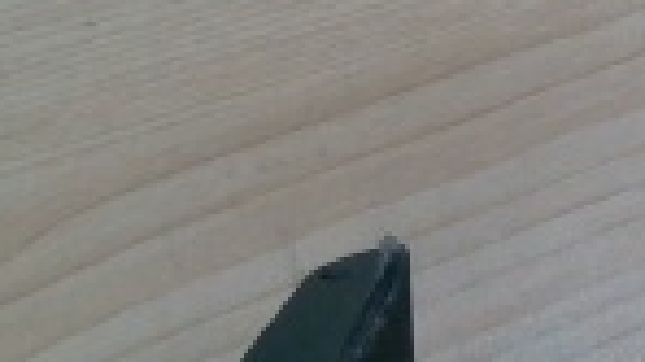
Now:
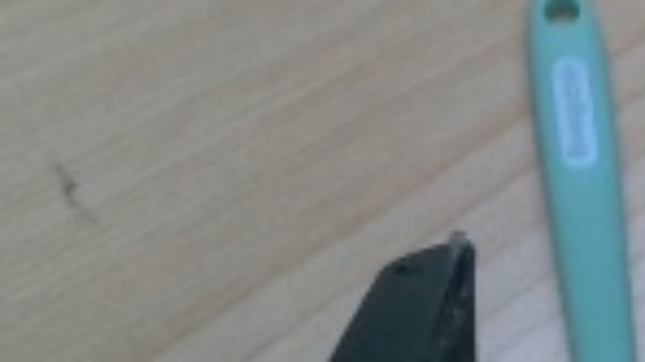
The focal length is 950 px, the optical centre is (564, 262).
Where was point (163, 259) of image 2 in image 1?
[389, 26]
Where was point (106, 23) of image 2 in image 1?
out of view
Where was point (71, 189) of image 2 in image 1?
out of view
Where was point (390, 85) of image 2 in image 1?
out of view
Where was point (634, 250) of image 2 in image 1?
out of view
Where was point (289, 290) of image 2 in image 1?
[509, 70]
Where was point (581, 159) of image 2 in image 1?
out of view
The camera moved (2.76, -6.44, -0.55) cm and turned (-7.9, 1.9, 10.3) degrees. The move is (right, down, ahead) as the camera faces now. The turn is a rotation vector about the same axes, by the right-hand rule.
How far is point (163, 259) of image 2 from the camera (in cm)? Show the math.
In image 1: (389, 26)
Lens distortion: small
Without the rotation = (389, 26) rotated by (7.9, -1.9, -10.3) degrees = (294, -80)
Shift in y = -80 - 259 = -339 px
Pixels from centre = -80 - 262 = -342 px
Depth = (focal length × move down - pixels from centre × move ahead) / shift = (950 × (-6.44) - (-342) × (-0.55)) / (-339) = (-6118 - 188.1) / (-339) = -6306.1 / (-339) = 18.6 cm
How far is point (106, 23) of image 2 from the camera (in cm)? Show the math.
In image 1: out of view, so can't triangulate
Estimated depth ≈ 20.5 cm
